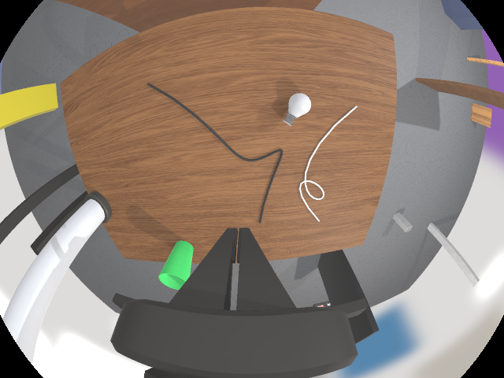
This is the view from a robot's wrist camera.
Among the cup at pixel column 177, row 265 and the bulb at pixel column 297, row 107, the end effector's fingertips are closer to the bulb.
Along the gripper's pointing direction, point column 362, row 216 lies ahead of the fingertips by 20.0 cm.
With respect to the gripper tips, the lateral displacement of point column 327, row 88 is 13.7 cm to the right.
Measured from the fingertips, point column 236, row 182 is 20.6 cm away.
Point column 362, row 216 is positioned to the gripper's right.
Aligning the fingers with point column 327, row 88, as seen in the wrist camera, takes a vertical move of 11.1 cm up.
